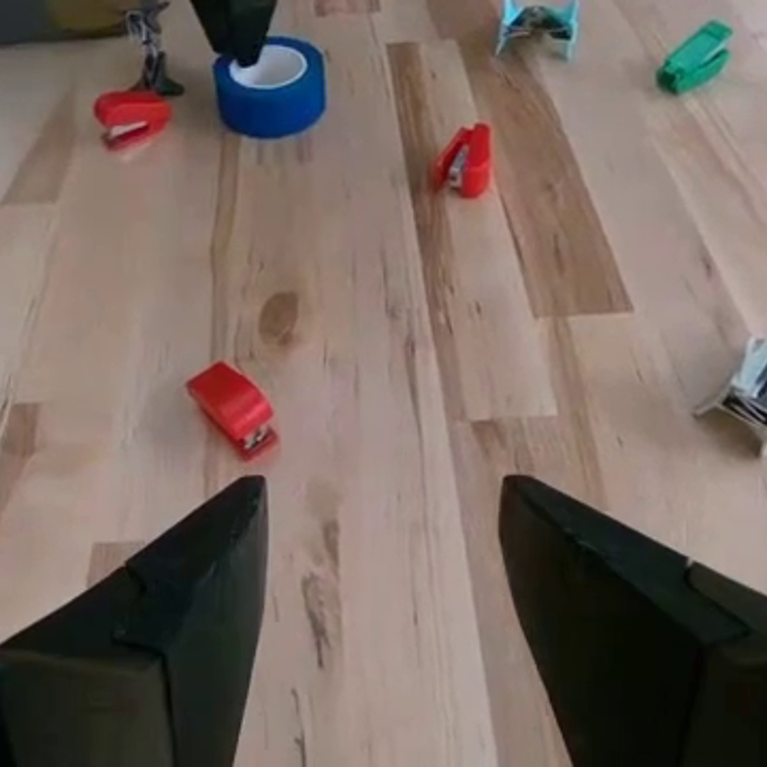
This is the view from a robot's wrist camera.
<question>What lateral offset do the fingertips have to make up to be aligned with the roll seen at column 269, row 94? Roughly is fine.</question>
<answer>4cm left</answer>
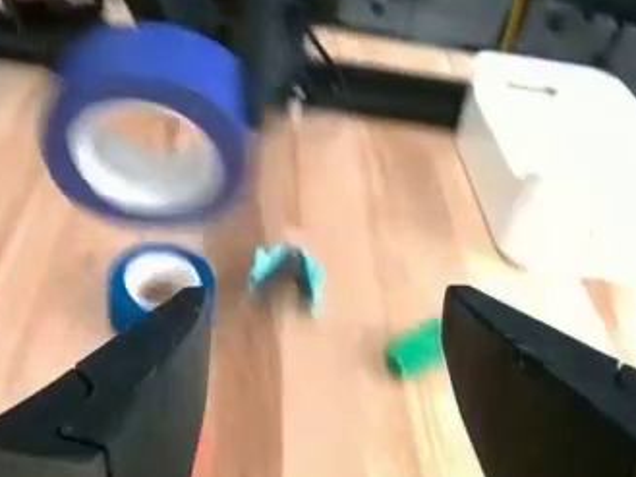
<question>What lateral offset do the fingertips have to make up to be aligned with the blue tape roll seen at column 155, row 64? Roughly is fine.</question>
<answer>4cm left</answer>
